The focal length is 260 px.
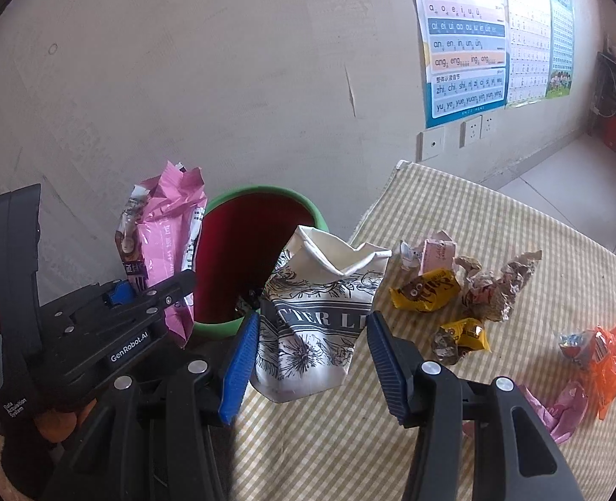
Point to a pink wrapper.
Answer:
(560, 409)

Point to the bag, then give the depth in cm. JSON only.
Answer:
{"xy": [164, 239], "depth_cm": 17.3}

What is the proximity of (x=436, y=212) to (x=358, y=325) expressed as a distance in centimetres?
27.0

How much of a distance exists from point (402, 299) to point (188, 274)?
0.20m

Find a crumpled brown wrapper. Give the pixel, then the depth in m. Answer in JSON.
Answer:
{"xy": [496, 286], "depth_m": 0.191}

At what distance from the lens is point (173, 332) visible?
0.17 meters

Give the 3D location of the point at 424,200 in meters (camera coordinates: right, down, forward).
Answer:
(0.165, -0.072, 0.343)

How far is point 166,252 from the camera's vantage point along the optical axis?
17.4cm

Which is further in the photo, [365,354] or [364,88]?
[364,88]

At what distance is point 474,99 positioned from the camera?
0.53 meters

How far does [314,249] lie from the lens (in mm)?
131

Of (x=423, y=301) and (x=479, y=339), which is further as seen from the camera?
(x=423, y=301)

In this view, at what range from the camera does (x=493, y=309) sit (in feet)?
0.62

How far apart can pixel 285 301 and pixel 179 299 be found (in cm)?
9.5

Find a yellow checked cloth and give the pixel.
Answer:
[468, 471]

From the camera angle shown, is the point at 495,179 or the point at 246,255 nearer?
the point at 246,255

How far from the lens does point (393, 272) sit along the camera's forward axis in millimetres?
290

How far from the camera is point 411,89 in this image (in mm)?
463

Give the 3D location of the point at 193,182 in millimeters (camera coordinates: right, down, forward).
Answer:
(-84, -49, 174)

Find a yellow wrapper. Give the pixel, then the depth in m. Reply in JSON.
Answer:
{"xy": [423, 292], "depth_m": 0.245}

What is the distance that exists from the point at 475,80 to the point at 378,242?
59.1cm

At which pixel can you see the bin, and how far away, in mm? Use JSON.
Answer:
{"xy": [266, 192], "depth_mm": 401}

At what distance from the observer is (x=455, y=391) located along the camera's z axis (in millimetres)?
58
